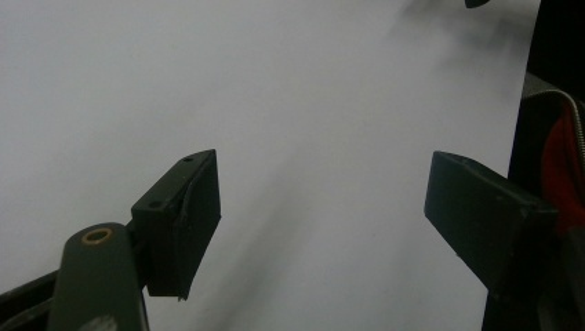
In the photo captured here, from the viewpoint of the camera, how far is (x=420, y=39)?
27.5cm

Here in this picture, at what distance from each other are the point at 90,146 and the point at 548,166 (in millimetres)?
301

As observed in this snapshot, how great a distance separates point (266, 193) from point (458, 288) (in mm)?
118

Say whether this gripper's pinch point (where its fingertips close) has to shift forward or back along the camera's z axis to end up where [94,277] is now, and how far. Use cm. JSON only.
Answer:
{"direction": "back", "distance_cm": 5.8}

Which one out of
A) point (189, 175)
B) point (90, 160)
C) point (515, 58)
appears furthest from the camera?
point (515, 58)

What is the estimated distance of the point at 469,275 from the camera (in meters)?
0.168

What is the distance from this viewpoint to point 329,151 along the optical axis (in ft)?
0.636

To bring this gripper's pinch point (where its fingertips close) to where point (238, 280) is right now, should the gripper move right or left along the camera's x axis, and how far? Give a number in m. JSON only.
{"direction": "left", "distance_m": 0.037}

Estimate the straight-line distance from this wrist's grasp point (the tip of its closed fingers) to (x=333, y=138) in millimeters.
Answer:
91

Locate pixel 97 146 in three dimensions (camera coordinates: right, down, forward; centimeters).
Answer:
(-11.0, -1.1, 16.7)

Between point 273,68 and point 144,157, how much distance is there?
111mm

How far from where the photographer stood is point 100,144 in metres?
0.168

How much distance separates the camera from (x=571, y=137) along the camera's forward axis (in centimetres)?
21.6

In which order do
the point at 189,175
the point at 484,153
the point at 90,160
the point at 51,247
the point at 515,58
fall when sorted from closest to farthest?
the point at 189,175
the point at 51,247
the point at 90,160
the point at 484,153
the point at 515,58

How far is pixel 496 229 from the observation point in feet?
0.245

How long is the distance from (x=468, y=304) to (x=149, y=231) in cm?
16.8

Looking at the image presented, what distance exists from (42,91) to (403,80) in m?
0.250

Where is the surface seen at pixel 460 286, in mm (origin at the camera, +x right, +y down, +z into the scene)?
(92, 67, 164)

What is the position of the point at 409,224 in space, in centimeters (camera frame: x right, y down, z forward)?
(6.9, 3.5, 17.8)

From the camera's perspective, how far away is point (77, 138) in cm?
16.8

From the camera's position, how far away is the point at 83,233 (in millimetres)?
66

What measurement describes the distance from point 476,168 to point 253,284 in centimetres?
11.1

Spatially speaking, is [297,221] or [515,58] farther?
[515,58]

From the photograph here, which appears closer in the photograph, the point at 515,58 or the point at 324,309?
the point at 324,309

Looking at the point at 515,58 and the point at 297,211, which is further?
the point at 515,58

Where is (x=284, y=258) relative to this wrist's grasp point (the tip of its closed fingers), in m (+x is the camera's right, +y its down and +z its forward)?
(-0.014, 0.046, 0.044)

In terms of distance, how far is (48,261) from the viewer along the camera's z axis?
0.448 feet
